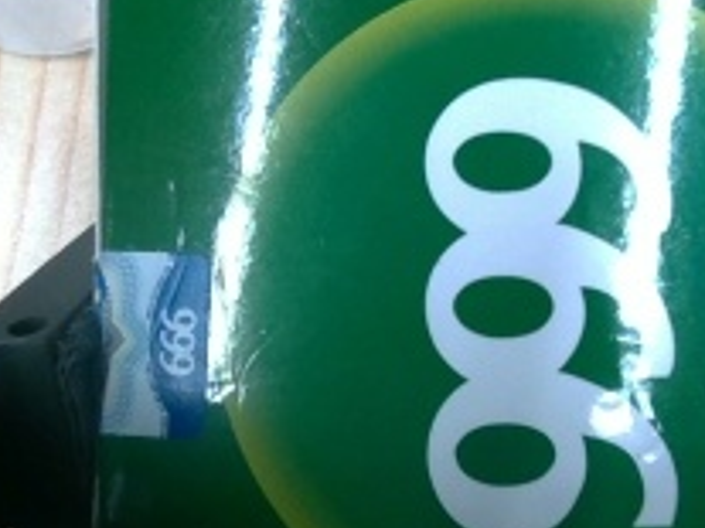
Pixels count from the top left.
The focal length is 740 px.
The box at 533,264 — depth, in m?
about 0.066 m
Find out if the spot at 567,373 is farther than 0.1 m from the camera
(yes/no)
no
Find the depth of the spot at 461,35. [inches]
about 2.6 in
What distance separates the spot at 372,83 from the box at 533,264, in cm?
about 2.2 cm
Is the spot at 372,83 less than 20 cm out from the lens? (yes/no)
yes
